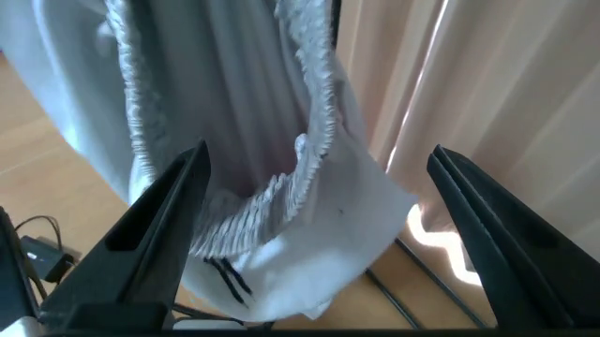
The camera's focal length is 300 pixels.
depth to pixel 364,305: 97.9 centimetres
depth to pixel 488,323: 92.3 centimetres
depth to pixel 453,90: 75.4 centimetres
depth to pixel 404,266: 105.7 centimetres
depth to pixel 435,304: 97.8 centimetres
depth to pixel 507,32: 58.0 centimetres
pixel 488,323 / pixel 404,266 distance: 28.9 centimetres
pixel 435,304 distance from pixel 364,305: 23.2 centimetres
